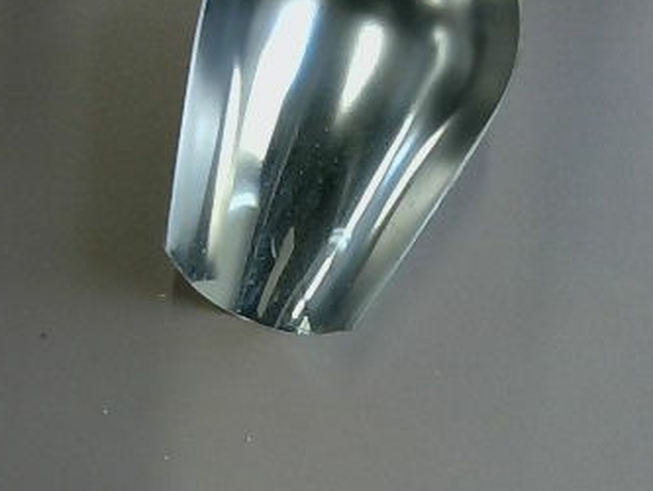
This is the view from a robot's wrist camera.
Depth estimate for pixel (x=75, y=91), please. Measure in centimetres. Depth: 31.5cm.
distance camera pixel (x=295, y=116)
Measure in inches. Approximately 11.6in.
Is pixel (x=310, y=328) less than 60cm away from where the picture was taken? Yep.
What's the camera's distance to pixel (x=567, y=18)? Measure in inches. Looks like 12.7in.
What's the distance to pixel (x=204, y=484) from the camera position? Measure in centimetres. Close to 30.9cm.
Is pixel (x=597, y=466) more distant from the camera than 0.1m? Yep.
